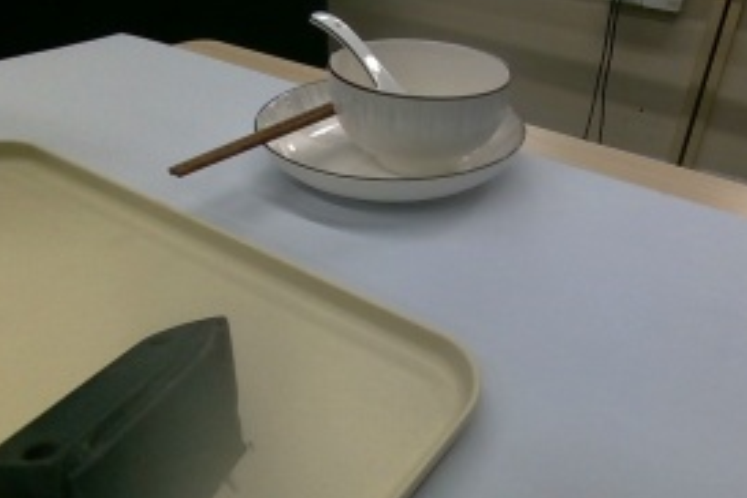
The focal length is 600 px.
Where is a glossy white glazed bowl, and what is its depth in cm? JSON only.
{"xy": [420, 129], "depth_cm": 34.0}
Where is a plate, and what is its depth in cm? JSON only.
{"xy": [335, 179], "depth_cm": 34.0}
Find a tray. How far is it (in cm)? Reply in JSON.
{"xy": [45, 266], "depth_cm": 29.6}
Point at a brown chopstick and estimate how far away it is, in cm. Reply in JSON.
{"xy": [217, 157], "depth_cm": 34.8}
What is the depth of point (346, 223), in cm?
35.4
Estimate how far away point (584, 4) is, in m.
1.392
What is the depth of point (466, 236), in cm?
35.0
